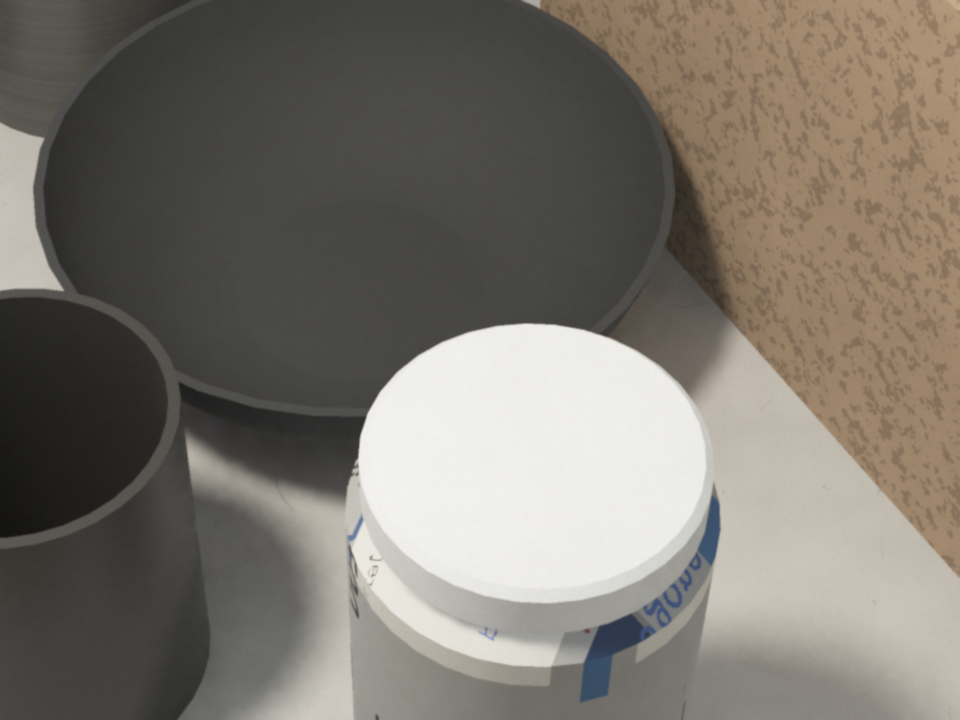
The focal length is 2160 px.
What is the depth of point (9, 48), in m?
0.698
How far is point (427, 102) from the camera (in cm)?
71.1
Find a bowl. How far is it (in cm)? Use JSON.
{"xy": [349, 193], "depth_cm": 70.4}
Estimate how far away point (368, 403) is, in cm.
64.4
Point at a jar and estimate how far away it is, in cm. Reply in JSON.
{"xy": [530, 534], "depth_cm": 43.6}
